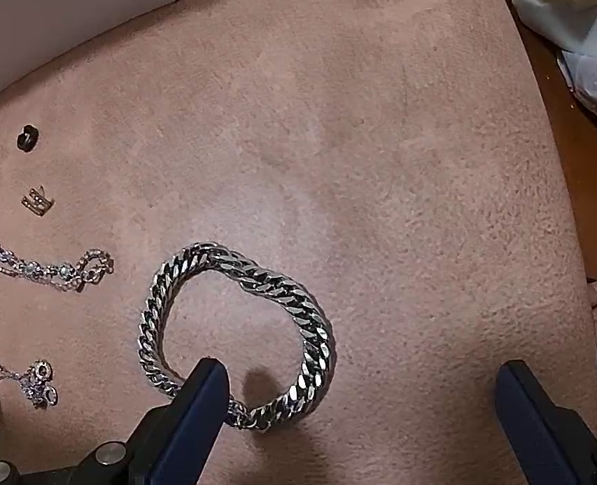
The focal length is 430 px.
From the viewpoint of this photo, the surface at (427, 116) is 14.0 centimetres away.
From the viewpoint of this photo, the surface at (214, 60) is 16.7 centimetres away.
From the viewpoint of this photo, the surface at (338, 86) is 15.0 centimetres away.
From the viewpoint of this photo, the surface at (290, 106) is 15.3 centimetres away.
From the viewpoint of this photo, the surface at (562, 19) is 47.7 centimetres away.
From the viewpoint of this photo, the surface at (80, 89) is 18.6 centimetres away.
